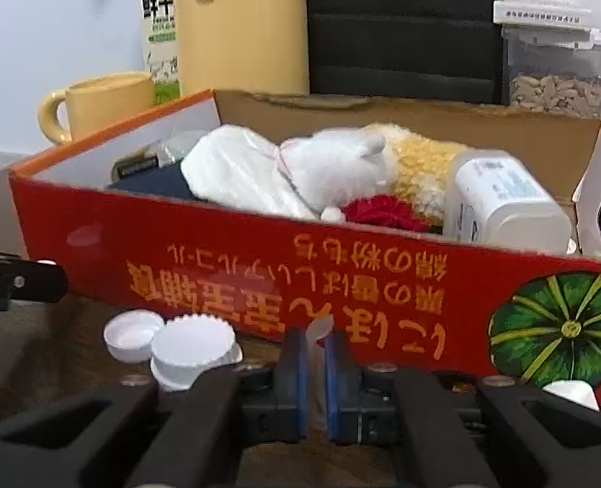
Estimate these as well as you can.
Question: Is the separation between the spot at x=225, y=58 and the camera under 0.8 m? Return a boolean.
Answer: true

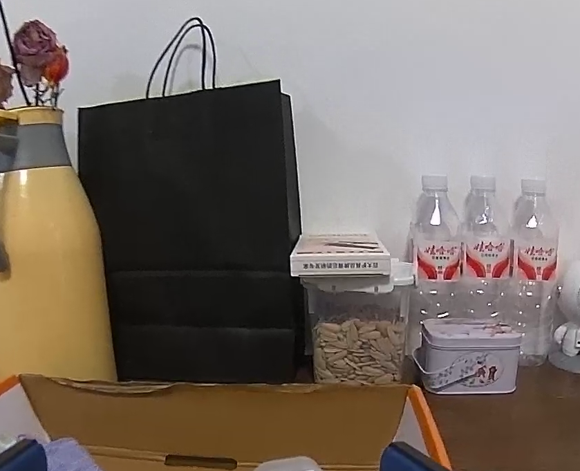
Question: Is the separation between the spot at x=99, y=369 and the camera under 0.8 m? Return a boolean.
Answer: true

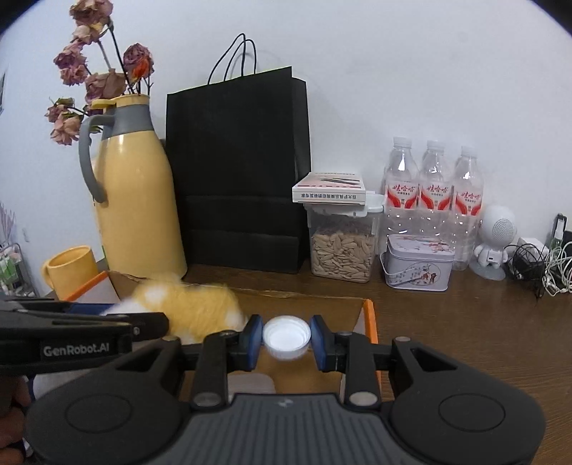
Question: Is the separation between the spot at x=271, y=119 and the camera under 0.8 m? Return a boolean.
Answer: true

